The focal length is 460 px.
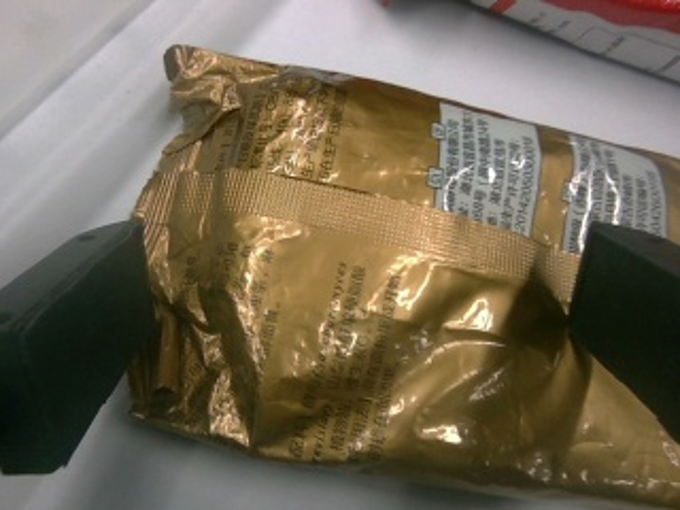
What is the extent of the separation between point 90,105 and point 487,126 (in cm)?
10.2

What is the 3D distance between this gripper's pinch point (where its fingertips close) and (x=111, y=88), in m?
0.079

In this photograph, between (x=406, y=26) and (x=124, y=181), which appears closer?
(x=124, y=181)

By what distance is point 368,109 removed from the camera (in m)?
0.102

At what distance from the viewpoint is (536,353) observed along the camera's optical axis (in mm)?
93

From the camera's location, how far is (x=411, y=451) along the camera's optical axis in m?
0.087

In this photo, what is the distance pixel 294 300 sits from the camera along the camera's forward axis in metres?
0.089

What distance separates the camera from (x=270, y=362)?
3.38 inches

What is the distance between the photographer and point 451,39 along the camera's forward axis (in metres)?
0.165

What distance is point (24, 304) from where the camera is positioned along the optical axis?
6.0 cm

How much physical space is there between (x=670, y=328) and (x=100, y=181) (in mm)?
120

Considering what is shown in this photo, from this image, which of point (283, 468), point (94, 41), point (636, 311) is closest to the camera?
point (636, 311)

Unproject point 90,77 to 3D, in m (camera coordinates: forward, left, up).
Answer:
(0.124, 0.069, 0.049)

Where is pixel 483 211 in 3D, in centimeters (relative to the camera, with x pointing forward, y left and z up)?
(9.6, -2.9, 0.9)

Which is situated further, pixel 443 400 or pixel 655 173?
pixel 655 173

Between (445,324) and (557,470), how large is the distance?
0.036m

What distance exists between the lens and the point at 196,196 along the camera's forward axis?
0.327 feet

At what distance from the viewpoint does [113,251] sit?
0.245 feet

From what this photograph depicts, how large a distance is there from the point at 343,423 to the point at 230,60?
3.47 inches

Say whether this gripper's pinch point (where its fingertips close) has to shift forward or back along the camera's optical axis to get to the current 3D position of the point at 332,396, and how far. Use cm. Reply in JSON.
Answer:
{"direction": "back", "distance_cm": 2.0}

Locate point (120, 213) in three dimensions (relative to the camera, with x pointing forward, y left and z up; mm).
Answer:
(111, 53, 10)

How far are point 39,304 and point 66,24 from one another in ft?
0.274

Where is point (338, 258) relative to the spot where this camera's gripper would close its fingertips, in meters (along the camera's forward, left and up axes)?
(-0.017, 0.002, -0.005)

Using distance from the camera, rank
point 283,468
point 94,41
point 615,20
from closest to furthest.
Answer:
point 283,468
point 94,41
point 615,20

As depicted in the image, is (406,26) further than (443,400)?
Yes

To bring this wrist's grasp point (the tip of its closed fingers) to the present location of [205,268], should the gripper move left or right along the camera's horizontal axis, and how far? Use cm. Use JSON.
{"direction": "left", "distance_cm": 2.9}

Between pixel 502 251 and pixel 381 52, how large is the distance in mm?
92
